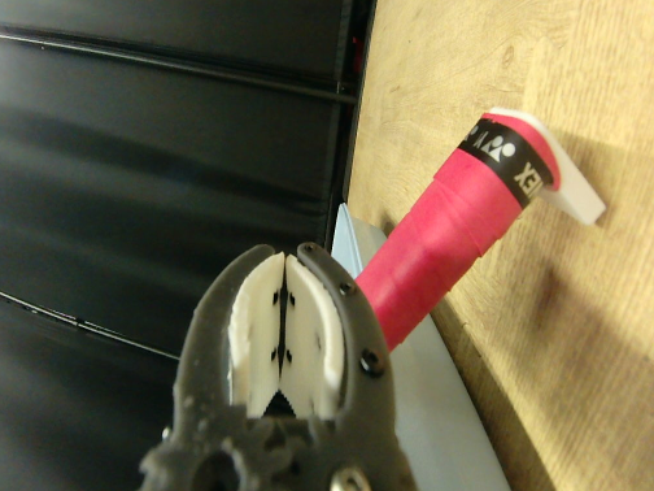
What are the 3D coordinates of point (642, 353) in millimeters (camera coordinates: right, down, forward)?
(68, 23, 94)

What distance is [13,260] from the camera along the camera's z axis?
791 mm

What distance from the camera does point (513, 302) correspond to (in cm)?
14.7

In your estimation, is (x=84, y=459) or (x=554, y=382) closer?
(x=554, y=382)

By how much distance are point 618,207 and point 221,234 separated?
64.6 cm

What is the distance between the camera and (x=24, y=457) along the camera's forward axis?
2.044 ft

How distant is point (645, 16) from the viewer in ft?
0.31

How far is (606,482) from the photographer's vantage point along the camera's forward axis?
10.2 centimetres

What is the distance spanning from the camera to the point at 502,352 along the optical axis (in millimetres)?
152

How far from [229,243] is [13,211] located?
49.2 cm

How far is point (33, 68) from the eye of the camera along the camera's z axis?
59.0cm

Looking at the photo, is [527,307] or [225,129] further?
[225,129]

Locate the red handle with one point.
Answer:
[443, 244]

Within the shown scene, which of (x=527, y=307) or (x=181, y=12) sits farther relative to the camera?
(x=181, y=12)

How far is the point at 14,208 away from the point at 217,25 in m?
0.59

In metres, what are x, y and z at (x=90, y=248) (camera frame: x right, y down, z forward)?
(-0.502, 0.013, 0.746)

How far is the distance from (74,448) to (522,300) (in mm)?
772

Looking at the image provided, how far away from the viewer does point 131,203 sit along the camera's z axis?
0.68 m
